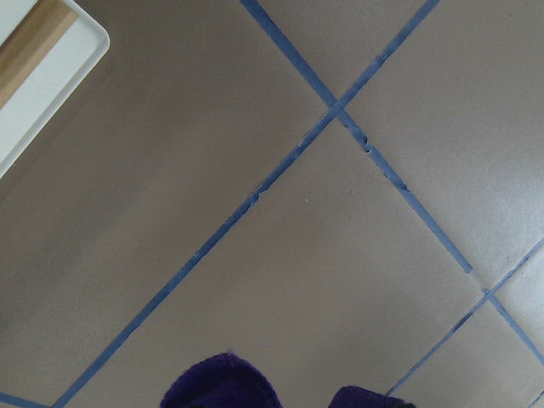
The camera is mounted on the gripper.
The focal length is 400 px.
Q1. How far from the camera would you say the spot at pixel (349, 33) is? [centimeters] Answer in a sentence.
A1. The spot at pixel (349, 33) sits 33.2 cm from the camera.

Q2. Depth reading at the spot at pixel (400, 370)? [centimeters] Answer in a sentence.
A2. Seen from the camera, the spot at pixel (400, 370) lies at a depth of 57.3 cm.

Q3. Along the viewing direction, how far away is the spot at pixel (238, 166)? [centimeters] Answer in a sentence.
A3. Relative to the camera, the spot at pixel (238, 166) sits at a depth of 34.7 cm.

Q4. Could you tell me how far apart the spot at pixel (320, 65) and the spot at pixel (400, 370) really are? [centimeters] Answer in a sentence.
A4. Going straight from the spot at pixel (320, 65) to the spot at pixel (400, 370) covers 45.2 cm.

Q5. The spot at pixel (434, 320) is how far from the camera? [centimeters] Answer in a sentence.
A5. The spot at pixel (434, 320) appears at a camera distance of 55.0 cm.

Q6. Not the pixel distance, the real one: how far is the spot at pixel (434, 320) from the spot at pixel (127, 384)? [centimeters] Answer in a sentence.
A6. The distance separating the spot at pixel (434, 320) and the spot at pixel (127, 384) is roughly 40.3 cm.

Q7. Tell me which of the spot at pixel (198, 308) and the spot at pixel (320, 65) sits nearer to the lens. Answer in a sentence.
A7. In this photo, of the spot at pixel (198, 308) and the spot at pixel (320, 65), the one closer to the camera is the spot at pixel (320, 65).

